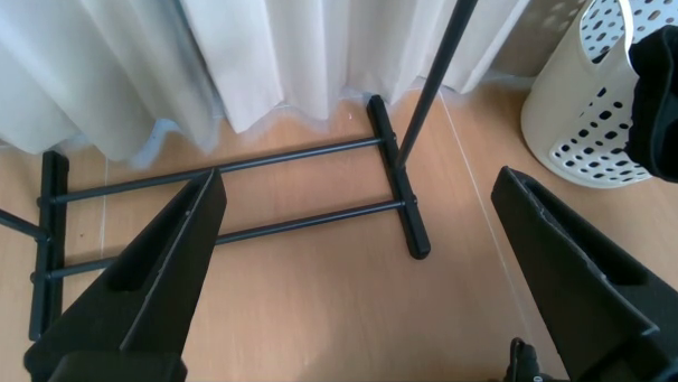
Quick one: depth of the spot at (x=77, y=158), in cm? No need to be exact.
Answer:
84 cm.
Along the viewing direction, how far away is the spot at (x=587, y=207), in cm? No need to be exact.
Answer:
85 cm.
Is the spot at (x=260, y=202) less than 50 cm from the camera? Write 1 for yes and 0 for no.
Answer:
0
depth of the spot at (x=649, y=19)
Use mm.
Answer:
811 mm.
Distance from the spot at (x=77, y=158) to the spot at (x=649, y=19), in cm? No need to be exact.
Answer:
131 cm.
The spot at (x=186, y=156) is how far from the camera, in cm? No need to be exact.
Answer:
85 cm.
